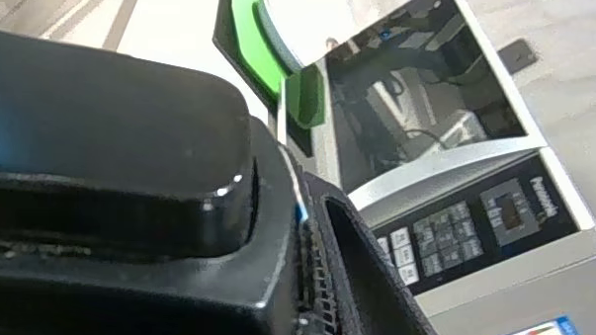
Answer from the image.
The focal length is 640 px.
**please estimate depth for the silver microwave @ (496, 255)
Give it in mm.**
519 millimetres.

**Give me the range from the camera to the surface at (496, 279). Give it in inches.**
Approximately 20.4 inches.

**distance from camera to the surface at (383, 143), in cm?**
72.8 centimetres from the camera.

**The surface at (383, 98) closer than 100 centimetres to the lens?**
Yes.

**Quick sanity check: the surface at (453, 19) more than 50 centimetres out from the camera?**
Yes.

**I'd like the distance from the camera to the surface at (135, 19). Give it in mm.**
The depth is 758 millimetres.

